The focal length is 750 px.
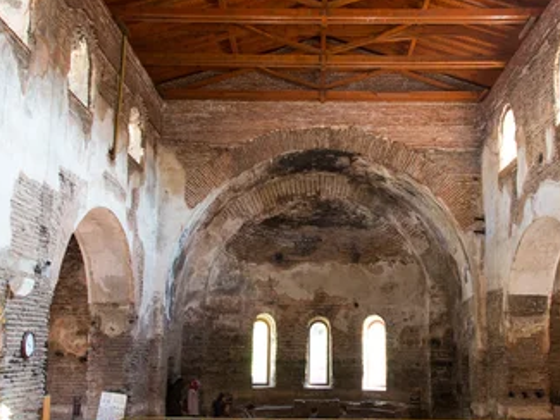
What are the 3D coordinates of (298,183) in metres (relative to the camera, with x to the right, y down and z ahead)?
(0.49, -0.67, 18.87)

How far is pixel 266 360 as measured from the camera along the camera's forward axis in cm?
2092

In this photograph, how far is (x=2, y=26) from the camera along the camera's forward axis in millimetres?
8790

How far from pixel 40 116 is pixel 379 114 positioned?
8.44 metres

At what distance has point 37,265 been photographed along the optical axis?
32.3ft

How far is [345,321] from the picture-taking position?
20823mm

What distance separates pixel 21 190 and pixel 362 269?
12893 mm

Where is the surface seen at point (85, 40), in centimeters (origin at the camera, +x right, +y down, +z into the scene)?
(-302, -264, 1191)

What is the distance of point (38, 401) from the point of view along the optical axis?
1009 cm

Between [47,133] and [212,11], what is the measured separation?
402cm

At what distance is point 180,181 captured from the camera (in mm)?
16507

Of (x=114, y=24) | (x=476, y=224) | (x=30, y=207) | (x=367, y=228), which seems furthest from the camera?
(x=367, y=228)

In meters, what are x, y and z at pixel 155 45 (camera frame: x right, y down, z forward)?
(-2.40, -3.19, 14.78)

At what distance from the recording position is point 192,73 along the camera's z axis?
16516 millimetres

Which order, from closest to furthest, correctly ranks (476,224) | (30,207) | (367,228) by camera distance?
(30,207), (476,224), (367,228)

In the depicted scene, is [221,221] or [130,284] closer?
[130,284]

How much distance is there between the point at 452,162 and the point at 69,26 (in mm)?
8675

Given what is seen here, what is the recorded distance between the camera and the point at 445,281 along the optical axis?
1861 cm

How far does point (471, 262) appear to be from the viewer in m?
16.0

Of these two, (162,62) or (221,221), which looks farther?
(221,221)

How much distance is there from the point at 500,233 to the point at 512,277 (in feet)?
3.35

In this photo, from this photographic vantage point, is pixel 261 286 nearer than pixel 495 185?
No

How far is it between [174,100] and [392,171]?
5057 millimetres
